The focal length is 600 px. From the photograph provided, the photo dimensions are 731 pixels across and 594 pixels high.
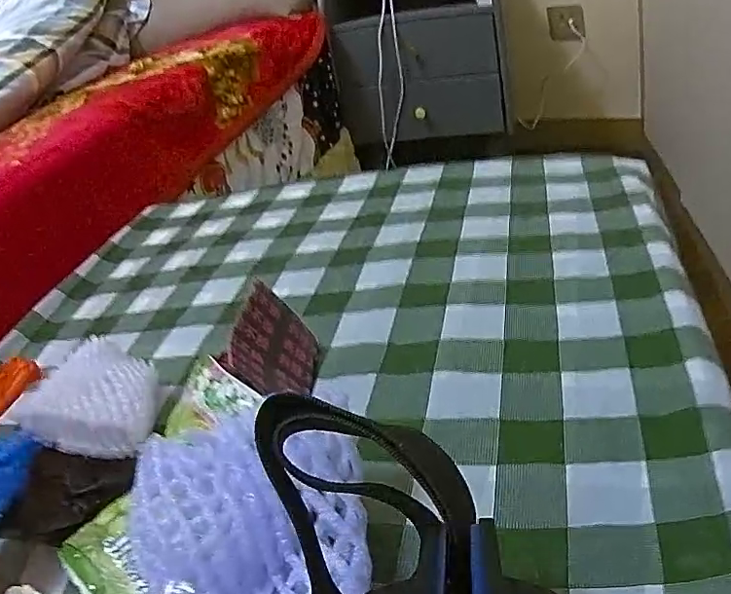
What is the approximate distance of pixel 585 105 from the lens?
138.1cm

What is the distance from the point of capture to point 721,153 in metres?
0.75

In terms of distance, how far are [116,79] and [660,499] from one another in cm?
94.2

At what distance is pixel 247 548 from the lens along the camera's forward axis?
18.3 centimetres

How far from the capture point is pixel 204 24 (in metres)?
1.12

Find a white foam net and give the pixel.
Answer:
(97, 398)

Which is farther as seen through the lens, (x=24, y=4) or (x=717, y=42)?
(x=24, y=4)

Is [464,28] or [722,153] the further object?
[464,28]

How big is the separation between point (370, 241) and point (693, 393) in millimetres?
253

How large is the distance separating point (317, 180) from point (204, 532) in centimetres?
42.3

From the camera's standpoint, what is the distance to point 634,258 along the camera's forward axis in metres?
0.33

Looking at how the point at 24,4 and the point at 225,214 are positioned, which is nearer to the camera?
the point at 225,214

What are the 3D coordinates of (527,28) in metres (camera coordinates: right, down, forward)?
(0.363, -0.666, 1.318)

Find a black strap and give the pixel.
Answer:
(358, 477)

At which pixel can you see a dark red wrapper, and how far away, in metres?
[274, 340], 0.292 metres

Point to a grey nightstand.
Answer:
(421,58)

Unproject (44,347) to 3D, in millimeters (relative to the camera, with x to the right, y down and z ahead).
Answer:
(-247, 28, 410)

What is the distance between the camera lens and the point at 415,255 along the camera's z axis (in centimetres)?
39.1

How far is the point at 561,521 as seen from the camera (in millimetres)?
196

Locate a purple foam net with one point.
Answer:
(224, 525)

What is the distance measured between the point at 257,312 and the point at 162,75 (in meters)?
0.60

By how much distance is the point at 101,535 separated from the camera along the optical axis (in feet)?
0.77
